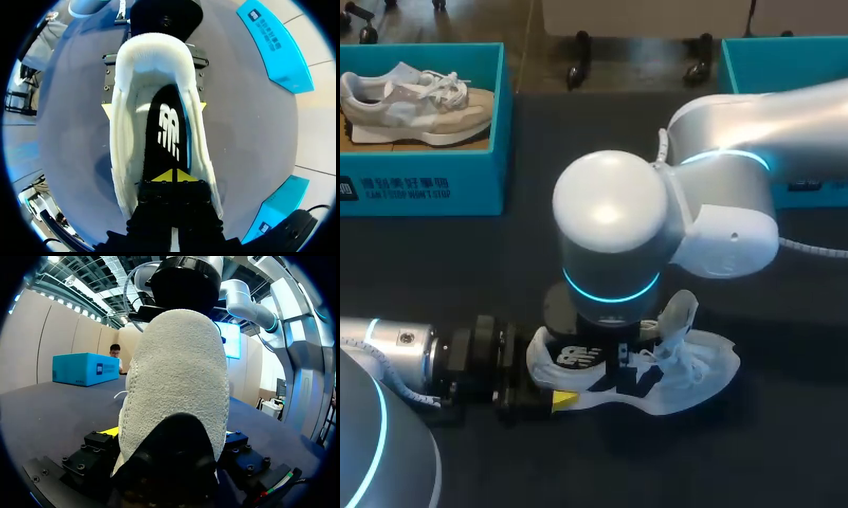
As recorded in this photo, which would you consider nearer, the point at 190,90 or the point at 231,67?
the point at 190,90

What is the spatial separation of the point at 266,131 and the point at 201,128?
0.247 m

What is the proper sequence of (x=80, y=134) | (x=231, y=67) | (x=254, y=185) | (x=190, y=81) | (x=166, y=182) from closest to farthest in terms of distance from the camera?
(x=190, y=81) < (x=166, y=182) < (x=80, y=134) < (x=231, y=67) < (x=254, y=185)

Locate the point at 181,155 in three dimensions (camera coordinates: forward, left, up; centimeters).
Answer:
(11.9, -0.7, -2.9)

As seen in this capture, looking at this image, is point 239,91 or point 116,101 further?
point 239,91

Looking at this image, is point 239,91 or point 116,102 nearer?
point 116,102

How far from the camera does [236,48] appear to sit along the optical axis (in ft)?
0.621

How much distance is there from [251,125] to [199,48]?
18.2cm

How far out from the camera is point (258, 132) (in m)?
0.201

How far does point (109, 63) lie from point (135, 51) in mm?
87

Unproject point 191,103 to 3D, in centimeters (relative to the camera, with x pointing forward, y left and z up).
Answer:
(7.4, -1.1, 1.8)

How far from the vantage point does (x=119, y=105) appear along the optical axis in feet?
0.224

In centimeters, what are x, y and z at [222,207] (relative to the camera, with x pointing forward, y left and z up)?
(18.9, -10.9, -18.0)

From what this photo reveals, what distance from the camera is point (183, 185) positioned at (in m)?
0.081

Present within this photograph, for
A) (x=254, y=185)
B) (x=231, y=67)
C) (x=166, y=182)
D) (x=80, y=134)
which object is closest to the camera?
(x=166, y=182)

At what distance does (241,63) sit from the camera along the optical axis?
0.191 meters

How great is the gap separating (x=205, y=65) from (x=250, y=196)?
327 mm

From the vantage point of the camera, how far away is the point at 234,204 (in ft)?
0.643

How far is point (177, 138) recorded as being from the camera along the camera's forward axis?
11.7cm

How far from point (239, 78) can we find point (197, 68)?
125 mm

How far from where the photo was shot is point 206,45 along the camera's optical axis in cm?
17.3

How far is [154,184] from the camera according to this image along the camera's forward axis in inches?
3.27

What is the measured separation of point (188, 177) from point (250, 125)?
0.184m
